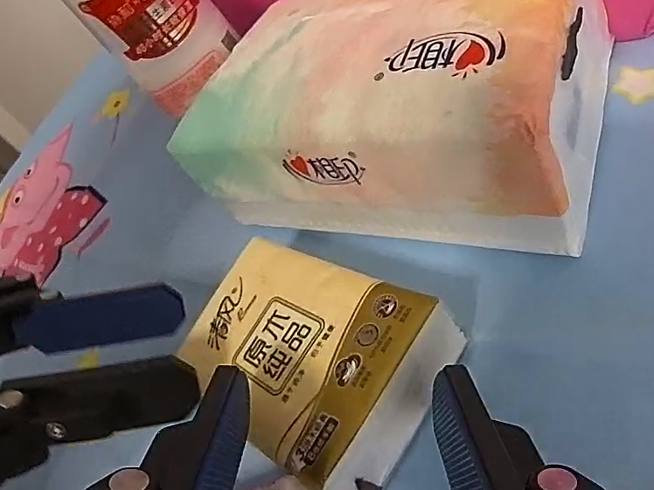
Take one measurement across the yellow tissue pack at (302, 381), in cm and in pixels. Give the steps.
Actual size ≈ 4.5 cm
Opposite edges: (263, 450), (365, 275)
Size in pixels = √((365 − 263)² + (450 − 275)²) = 203 px
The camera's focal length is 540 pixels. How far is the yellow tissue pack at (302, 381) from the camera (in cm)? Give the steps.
Depth = focal length × actual size ÷ size in pixels = 540 × 4.5 ÷ 203 = 12.0 cm
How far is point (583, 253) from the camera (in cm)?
12.9
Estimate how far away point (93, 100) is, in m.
0.451
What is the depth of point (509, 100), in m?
0.103
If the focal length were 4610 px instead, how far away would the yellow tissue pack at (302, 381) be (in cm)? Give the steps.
Depth = focal length × actual size ÷ size in pixels = 4610 × 4.5 ÷ 203 = 102.2 cm
